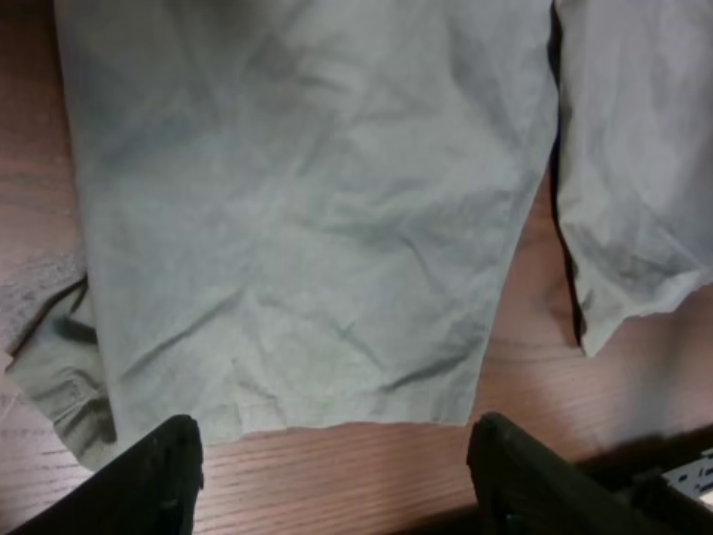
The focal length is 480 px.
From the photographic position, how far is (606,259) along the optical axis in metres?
0.366

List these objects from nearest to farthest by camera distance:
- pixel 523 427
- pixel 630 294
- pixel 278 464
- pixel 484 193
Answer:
pixel 278 464
pixel 484 193
pixel 523 427
pixel 630 294

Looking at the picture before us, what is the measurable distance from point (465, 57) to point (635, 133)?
0.166 m

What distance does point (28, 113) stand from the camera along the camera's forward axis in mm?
166

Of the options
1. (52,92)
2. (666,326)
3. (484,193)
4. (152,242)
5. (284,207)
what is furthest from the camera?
(666,326)

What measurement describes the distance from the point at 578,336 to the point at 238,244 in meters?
0.278

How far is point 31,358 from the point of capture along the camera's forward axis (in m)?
0.186

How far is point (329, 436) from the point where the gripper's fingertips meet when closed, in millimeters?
188

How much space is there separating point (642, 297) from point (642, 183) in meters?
0.099

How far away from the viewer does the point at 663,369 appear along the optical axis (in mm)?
454

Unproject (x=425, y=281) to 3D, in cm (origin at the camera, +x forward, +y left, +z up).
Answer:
(28.0, -3.9, -0.8)

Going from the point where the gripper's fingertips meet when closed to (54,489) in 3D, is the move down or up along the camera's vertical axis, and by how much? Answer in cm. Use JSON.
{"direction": "down", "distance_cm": 6.3}

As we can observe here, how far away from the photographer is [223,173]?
207mm

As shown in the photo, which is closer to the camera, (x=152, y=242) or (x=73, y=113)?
(x=73, y=113)

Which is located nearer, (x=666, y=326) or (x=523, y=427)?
(x=523, y=427)

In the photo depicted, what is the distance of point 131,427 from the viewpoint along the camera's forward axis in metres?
0.213

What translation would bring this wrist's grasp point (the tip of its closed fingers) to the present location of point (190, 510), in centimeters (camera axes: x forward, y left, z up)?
(-0.7, 2.6, -1.1)

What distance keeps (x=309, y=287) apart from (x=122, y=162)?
0.337ft

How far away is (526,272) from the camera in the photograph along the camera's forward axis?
0.323 m

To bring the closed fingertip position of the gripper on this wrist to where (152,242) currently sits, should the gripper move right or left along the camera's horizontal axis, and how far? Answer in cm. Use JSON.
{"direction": "left", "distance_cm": 8.1}

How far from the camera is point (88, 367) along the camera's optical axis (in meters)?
0.198

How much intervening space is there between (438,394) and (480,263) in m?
0.087

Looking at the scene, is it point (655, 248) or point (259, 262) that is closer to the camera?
point (259, 262)

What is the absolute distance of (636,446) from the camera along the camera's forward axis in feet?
1.535

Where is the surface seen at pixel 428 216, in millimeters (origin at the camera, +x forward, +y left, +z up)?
(270, -40, 28)

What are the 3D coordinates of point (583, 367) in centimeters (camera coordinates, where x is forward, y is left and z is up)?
(38.6, -17.9, -7.9)

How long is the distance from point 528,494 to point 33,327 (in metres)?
0.190
